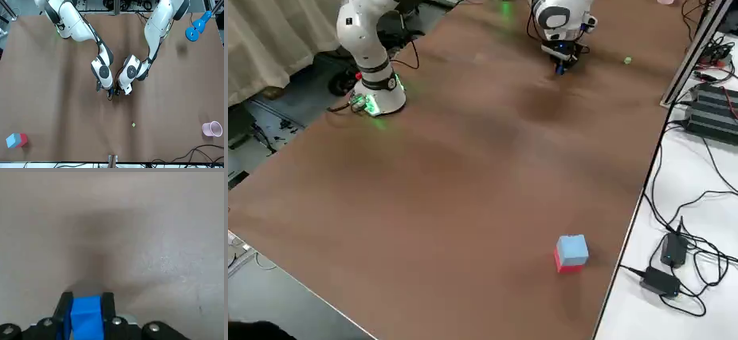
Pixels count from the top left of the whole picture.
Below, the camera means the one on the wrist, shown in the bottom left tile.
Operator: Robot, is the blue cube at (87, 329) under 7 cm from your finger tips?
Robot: Yep
